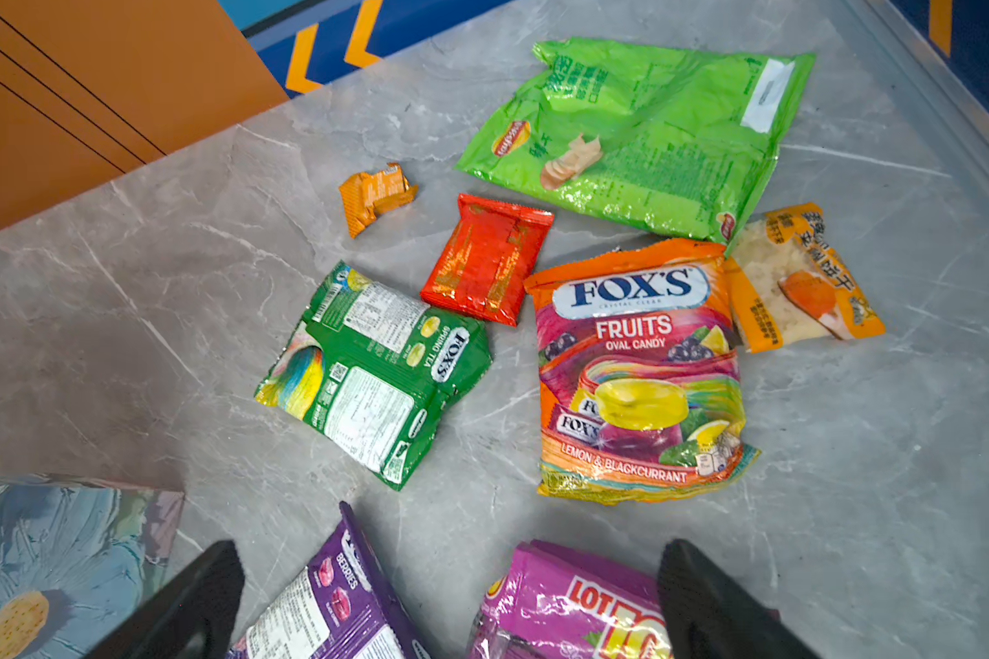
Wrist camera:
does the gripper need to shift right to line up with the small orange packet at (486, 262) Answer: yes
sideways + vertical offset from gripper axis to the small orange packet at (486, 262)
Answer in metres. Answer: right by 0.035 / down by 0.037
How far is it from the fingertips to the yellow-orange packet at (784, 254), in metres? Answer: 0.305
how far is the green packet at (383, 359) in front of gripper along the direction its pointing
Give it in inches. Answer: 9.0
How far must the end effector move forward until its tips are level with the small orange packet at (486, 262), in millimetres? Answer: 272
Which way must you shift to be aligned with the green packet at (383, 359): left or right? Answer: left
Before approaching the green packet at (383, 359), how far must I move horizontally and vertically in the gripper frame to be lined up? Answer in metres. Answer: left by 0.047 / down by 0.095
